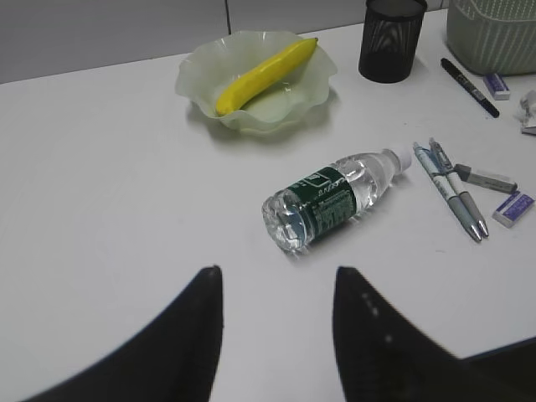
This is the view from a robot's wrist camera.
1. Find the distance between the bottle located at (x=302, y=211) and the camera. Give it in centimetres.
36.8
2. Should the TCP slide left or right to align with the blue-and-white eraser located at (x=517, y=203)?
right
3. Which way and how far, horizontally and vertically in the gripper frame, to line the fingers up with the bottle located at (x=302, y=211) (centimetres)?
2.6 to the right / 7.8 down
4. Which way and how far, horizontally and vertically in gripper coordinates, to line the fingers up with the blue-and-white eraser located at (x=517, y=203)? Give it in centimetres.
25.5 to the right / 9.7 down
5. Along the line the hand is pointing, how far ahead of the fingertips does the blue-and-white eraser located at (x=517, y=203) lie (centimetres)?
30.0
